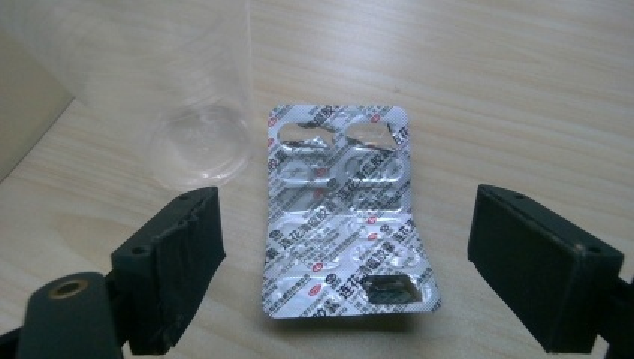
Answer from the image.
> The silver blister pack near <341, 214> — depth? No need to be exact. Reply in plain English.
Depth: 12 cm.
